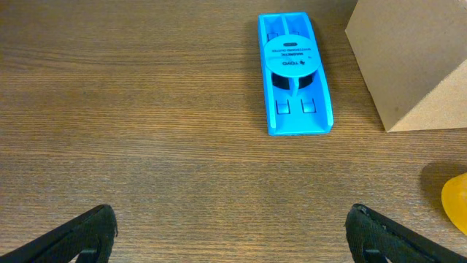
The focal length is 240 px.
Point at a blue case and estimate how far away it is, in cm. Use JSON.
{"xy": [299, 108], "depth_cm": 20.6}
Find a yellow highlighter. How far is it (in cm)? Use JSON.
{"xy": [454, 189], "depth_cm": 16.4}
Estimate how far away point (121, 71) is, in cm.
24.9
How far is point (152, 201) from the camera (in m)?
0.18
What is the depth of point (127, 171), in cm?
19.6
